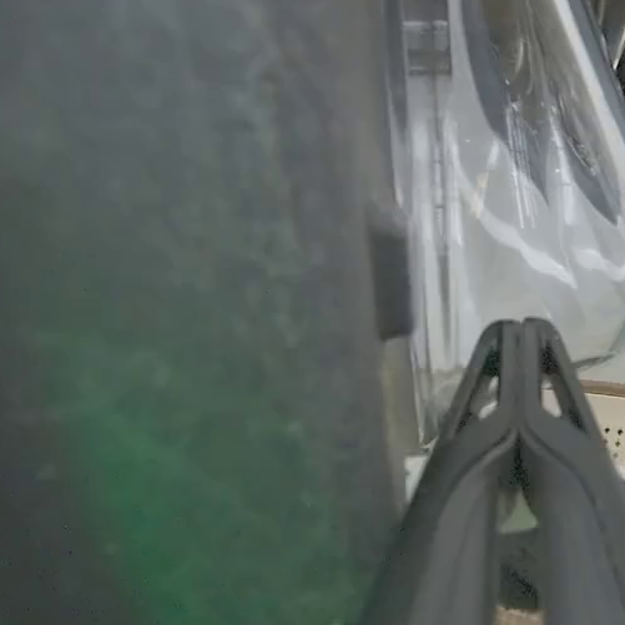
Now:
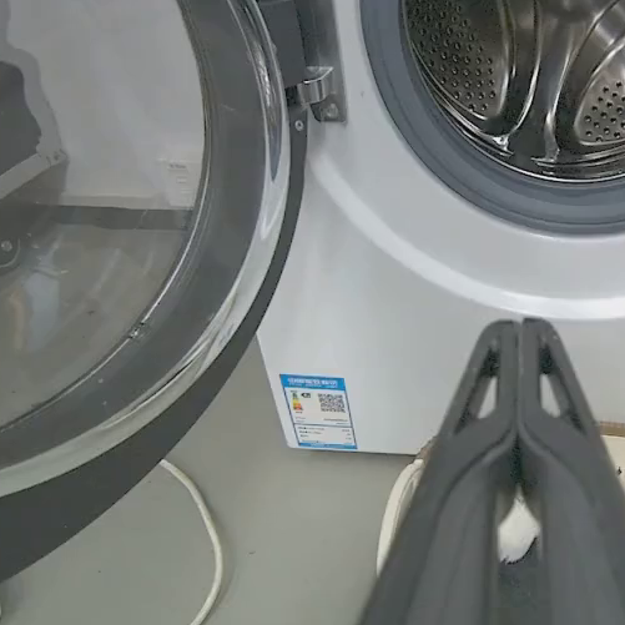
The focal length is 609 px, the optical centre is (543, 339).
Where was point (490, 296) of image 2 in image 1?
[545, 258]
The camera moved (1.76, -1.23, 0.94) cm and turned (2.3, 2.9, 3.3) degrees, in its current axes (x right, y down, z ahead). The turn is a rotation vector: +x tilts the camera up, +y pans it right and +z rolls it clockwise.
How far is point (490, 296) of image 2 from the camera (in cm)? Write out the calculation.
Match in image 1: (545, 258)
Lens distortion: small
Without the rotation = (545, 258) rotated by (-2.3, -2.9, -3.3) degrees = (510, 284)
Parallax in x = 510 - 490 = 20 px
Pixels from centre = 510 - 543 = -33 px
Depth = (focal length * move right - pixels from centre * move ahead) / parallax = (609 * 1.76 - (-33) * 0.94) / 20 = (1071.84 - (-31.02)) / 20 = 1102.86 / 20 = 55.1 cm
